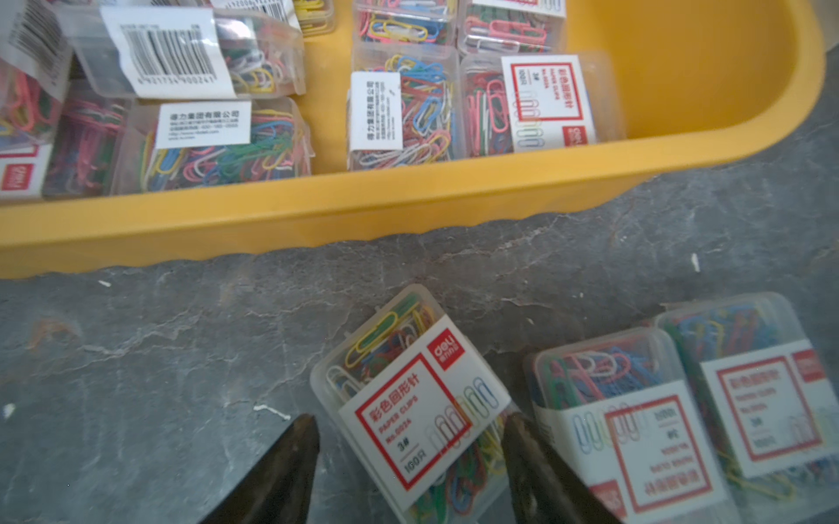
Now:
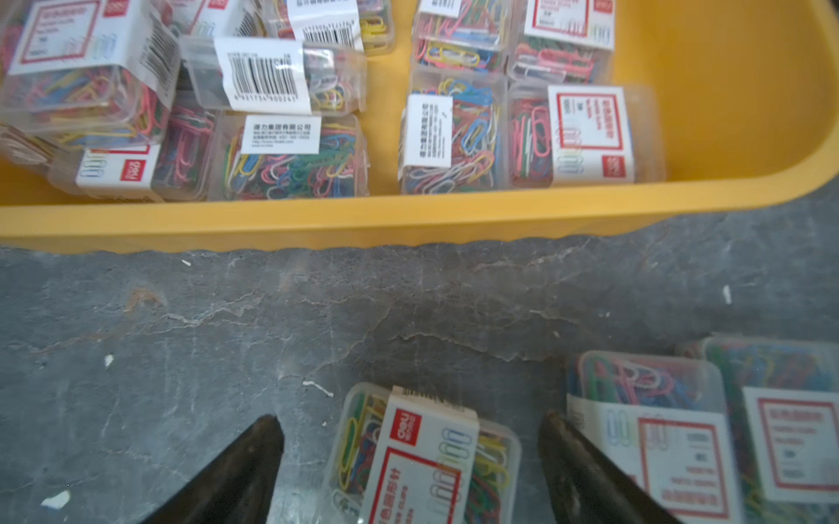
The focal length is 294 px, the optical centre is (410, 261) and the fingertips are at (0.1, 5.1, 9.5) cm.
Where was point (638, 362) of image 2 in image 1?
[592, 349]
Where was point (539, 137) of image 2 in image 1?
[497, 113]
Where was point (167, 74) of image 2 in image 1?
[53, 58]
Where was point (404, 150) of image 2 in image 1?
[350, 134]
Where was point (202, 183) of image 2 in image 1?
[112, 187]
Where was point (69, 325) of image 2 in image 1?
out of view
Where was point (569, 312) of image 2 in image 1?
[542, 296]
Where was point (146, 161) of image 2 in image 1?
[34, 165]
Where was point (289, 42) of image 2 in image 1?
[198, 10]
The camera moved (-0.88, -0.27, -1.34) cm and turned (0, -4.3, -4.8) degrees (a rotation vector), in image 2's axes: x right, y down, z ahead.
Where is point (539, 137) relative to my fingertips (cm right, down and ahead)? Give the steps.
In image 1: (497, 113)
Lens distortion: small
Corrected for the turn = (497, 113) rotated by (0, 4.3, 4.8) degrees = (534, 118)
Disparity in y = 118 - 137 = -19 px
Pixels from centre = 118 - 261 = -143 px
Depth = (focal length · move down - pixels from centre · move ahead) / disparity = (294 · (-0.27) - (-143) · (-1.34)) / (-19) = (-79.38 - 191.62) / (-19) = -271 / (-19) = 14.3 cm
Right of the camera ≈ 6.3 cm
Down from the camera ≈ -5.6 cm
Offset = (right, down, depth) - fingertips = (6.3, -5.6, 14.3) - (0.1, 5.1, 9.5) = (6.2, -10.7, 4.8) cm
Between the fingers? no
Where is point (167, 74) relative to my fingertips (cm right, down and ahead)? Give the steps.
In image 1: (53, 58)
Lens distortion: small
Corrected for the turn = (53, 58) rotated by (0, 4.3, 4.8) degrees = (119, 48)
Disparity in x = 119 - 167 = -48 px
Pixels from centre = 119 - 410 = -291 px
Depth = (focal length · move right - pixels from centre · move ahead) / disparity = (294 · (-0.88) - (-291) · (-1.34)) / (-48) = (-258.72 - 389.94) / (-48) = -648.66 / (-48) = 13.5 cm
Right of the camera ≈ -11.2 cm
Down from the camera ≈ -8.0 cm
Offset = (right, down, depth) - fingertips = (-11.2, -8.0, 13.5) - (0.1, 5.1, 9.5) = (-11.3, -13.1, 4.0) cm
Between the fingers? no
